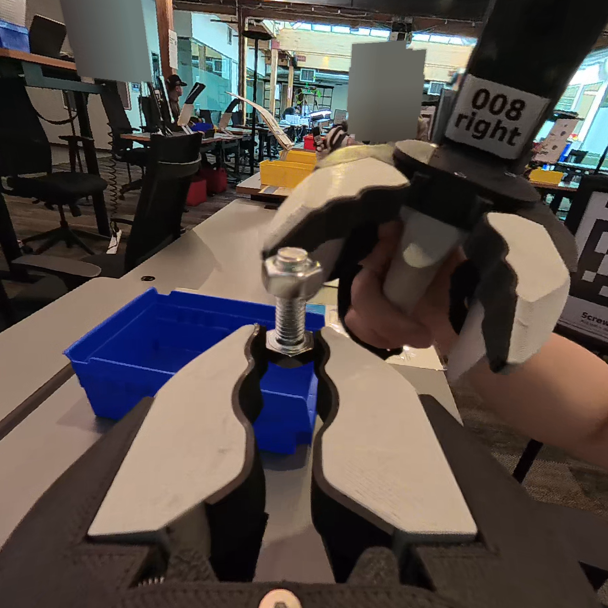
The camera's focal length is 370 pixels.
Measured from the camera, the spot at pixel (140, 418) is 3.3 in away.
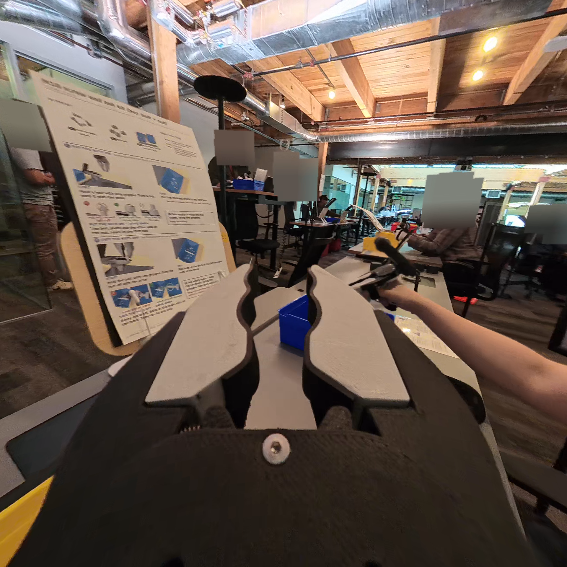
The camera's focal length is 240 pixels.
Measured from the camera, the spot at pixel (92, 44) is 111.4 in away.
